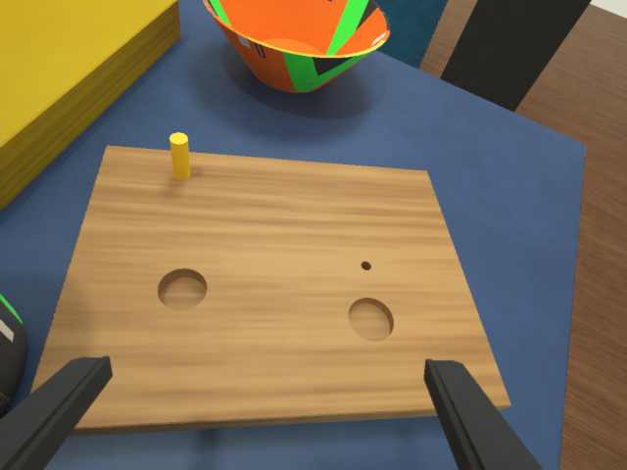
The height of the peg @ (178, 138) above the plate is 0.025 meters.
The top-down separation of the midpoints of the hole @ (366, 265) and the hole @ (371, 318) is 0.029 meters.
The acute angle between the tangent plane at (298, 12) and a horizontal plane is 54 degrees.
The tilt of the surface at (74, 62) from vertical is 90 degrees.
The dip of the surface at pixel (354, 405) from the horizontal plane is 0 degrees.
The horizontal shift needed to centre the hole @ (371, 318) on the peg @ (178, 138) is 0.124 meters.
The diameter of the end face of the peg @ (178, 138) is 0.008 meters.
